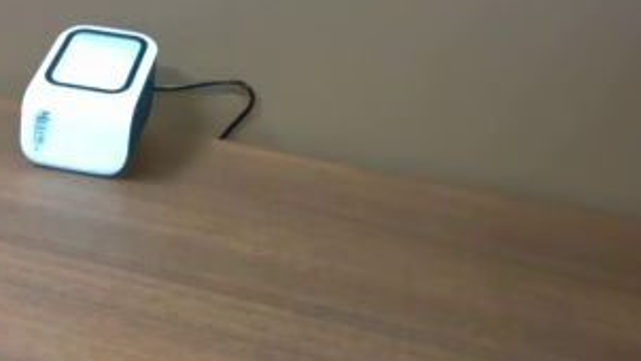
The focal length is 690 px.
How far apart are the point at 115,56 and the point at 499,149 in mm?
350

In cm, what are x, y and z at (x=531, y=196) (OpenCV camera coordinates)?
(19.1, 1.4, 65.9)

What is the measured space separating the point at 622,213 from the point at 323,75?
296mm

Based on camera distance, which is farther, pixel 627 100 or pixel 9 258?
pixel 627 100

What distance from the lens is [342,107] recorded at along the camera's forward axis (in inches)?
25.10

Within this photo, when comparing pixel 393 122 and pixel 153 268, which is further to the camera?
pixel 393 122

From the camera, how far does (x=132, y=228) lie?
0.481 meters

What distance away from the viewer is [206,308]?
1.366 feet

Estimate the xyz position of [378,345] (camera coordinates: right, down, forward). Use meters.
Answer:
(0.033, 0.097, 0.418)

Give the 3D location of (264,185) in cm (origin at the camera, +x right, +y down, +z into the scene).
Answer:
(-4.8, 0.4, 57.6)

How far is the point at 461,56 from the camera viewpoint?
1.997 ft

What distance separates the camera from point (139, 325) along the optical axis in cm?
39.0

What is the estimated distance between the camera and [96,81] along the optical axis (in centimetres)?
53.8

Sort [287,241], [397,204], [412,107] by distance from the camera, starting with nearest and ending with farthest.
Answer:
[287,241] → [397,204] → [412,107]

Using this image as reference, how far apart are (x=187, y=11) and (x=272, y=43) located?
0.271 feet

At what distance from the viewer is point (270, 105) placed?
25.34 inches

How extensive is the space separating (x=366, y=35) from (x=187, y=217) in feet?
0.755

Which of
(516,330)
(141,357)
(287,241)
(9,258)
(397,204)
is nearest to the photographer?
(141,357)

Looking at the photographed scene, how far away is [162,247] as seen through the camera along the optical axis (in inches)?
18.35

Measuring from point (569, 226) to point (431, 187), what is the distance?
0.117m

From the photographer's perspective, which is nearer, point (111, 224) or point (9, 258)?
point (9, 258)

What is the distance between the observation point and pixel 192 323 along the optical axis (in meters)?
0.401

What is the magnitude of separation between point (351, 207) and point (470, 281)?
0.115m
